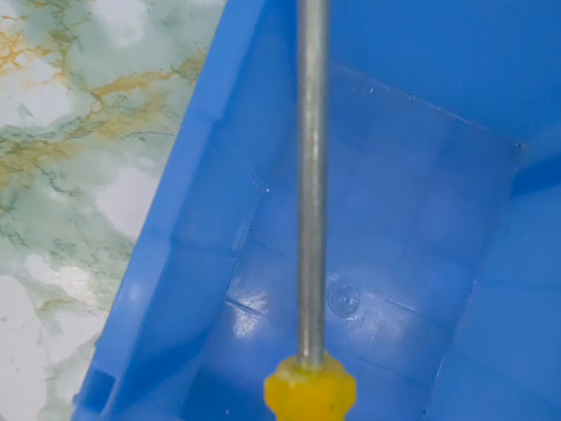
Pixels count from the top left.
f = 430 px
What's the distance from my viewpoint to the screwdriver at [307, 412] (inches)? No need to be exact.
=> 3
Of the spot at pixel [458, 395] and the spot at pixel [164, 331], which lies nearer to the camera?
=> spot at pixel [164, 331]
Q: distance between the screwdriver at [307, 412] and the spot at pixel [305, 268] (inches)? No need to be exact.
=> 1
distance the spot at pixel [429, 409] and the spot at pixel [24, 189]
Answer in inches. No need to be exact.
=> 10
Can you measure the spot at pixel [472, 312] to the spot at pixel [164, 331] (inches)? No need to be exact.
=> 6
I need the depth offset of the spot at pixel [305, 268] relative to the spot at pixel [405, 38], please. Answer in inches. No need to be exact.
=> -5
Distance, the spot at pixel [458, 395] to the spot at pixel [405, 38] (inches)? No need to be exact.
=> 6
